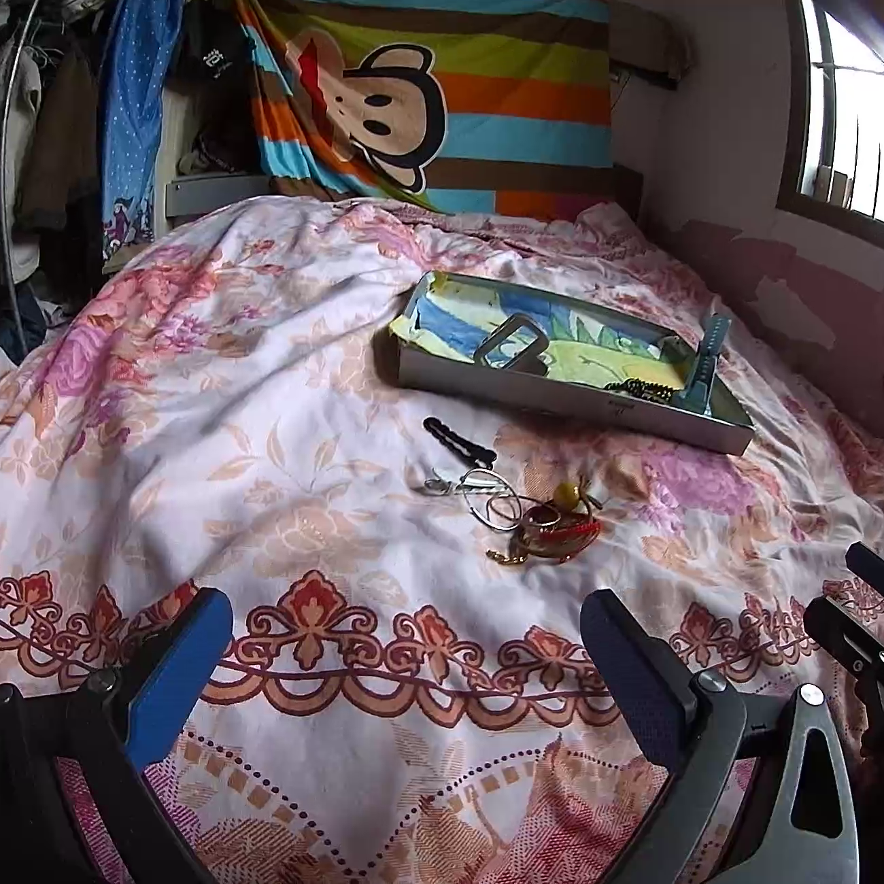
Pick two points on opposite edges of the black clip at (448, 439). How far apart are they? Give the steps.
Real size ≈ 5.7 cm
Edge pixels: (422, 425), (492, 465)
Size in the image = √((492 - 422)² + (465 - 425)²) = 81 px
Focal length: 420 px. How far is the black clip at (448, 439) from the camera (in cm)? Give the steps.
Distance = focal length · real size / size in the image = 420 · 5.7 / 81 = 29.6 cm
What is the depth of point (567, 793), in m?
0.113
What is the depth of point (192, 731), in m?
0.092
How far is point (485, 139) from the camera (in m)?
1.247
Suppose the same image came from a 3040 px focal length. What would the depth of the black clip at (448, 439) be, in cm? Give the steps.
Distance = focal length · real size / size in the image = 3040 · 5.7 / 81 = 213.9 cm
